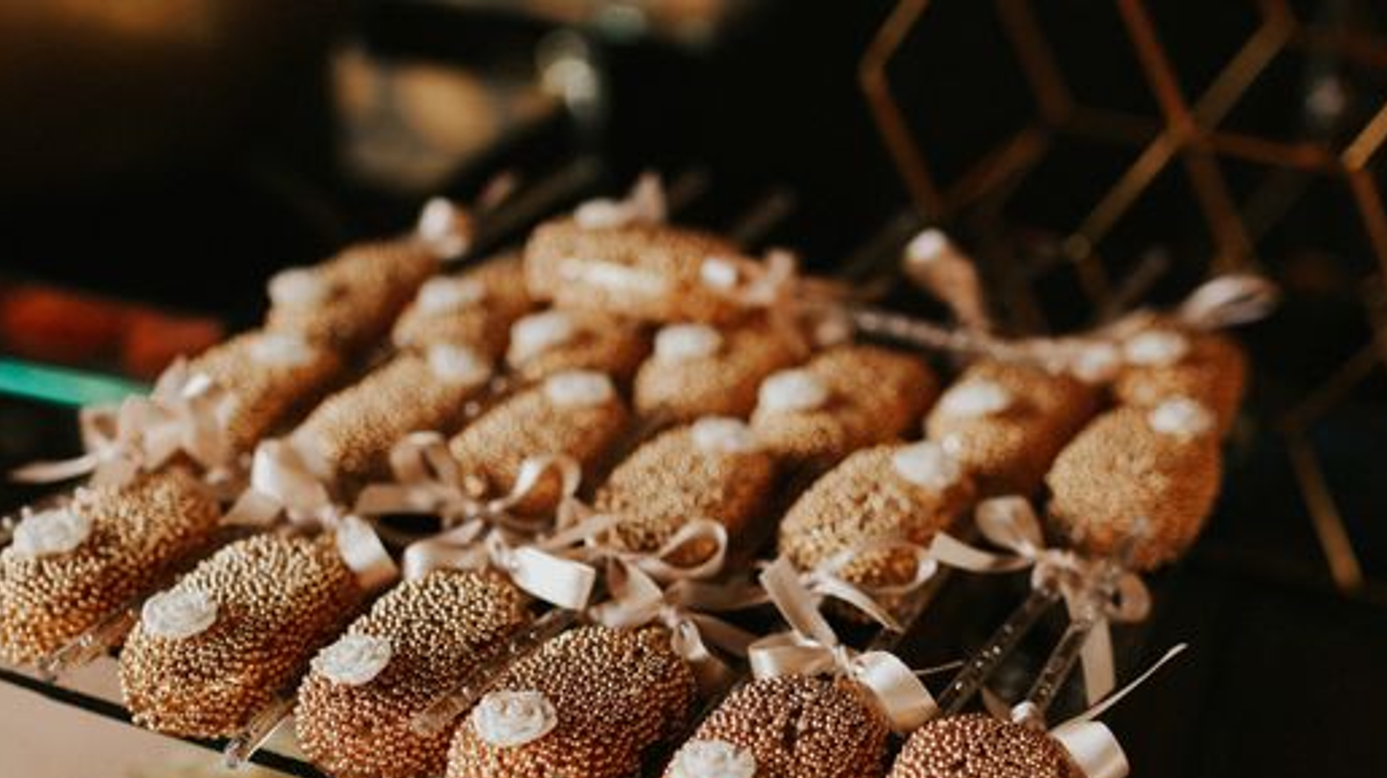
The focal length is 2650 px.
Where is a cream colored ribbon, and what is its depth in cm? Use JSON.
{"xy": [483, 520], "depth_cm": 80.4}
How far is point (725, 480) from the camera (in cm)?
80.7
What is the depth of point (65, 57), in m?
1.01
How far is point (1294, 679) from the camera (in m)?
1.02
